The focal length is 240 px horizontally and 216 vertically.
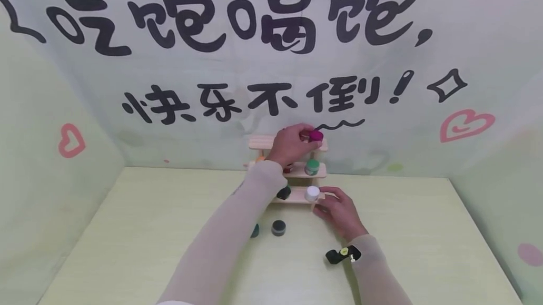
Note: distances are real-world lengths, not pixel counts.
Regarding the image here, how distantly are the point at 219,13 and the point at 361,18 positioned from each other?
0.230 metres

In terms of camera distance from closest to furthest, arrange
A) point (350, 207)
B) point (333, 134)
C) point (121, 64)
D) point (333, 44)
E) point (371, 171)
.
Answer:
point (333, 44), point (121, 64), point (350, 207), point (333, 134), point (371, 171)

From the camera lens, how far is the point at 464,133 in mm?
566

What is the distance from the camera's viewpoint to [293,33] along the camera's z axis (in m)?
0.428

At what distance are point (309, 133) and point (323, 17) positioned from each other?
0.905 ft

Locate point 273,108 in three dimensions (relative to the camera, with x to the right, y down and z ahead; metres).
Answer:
(0.004, -0.111, 0.566)

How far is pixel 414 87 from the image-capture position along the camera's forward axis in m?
0.493

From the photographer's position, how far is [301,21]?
1.358 feet

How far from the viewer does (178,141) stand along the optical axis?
0.665 metres

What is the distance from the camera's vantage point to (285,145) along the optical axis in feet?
1.661

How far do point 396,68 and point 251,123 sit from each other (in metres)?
0.339

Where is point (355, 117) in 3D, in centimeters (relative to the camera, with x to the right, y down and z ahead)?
(19.8, -9.3, 57.3)

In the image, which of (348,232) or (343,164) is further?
(343,164)

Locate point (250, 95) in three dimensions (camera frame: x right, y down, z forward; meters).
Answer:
(-0.045, -0.137, 0.542)

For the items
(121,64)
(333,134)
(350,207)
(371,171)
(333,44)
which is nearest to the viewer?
(333,44)

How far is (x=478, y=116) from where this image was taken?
533 millimetres

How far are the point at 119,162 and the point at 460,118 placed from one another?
2.913ft

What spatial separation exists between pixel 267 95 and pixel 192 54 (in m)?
0.166

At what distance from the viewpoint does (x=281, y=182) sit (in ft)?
1.559

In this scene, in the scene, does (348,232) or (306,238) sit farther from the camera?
(306,238)

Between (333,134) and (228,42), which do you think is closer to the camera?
(228,42)

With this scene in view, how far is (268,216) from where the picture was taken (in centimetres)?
62.3

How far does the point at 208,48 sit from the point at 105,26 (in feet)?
0.539
